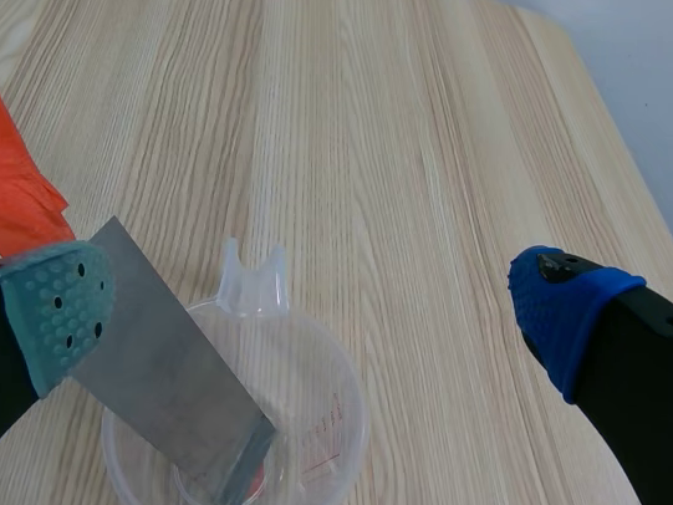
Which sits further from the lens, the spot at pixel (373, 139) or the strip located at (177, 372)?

The spot at pixel (373, 139)

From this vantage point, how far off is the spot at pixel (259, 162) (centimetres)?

Approximately 36 cm

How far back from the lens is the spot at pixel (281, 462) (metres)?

Approximately 0.25 m

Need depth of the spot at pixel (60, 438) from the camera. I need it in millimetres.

Approximately 232 mm

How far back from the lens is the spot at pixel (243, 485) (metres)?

Approximately 0.23 m

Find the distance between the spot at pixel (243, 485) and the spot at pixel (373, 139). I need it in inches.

Approximately 11 in

